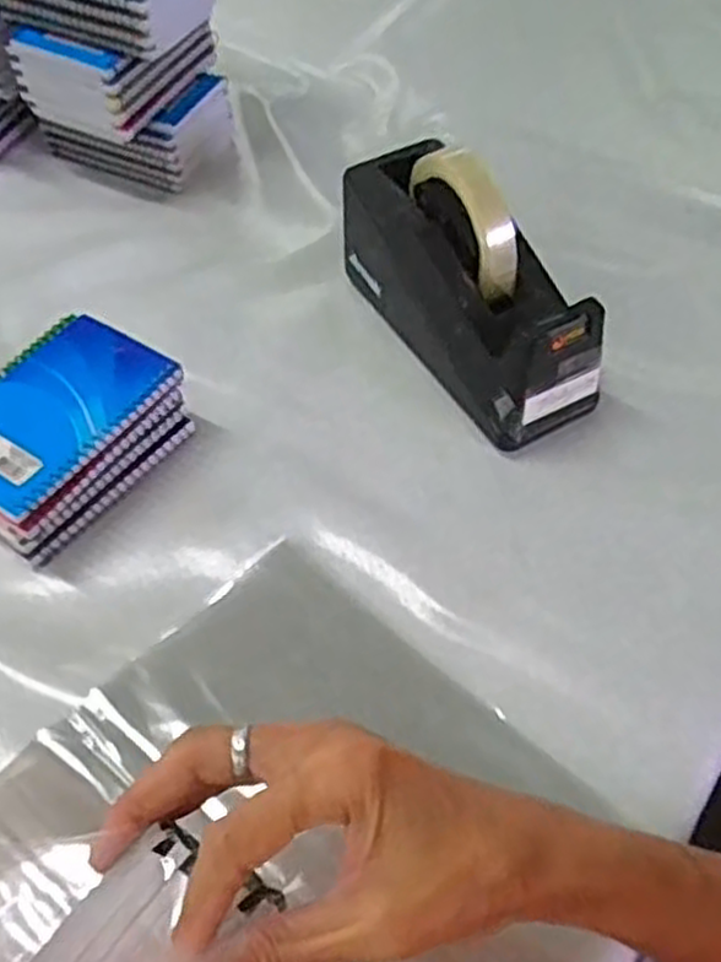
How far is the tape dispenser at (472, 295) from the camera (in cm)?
55.6
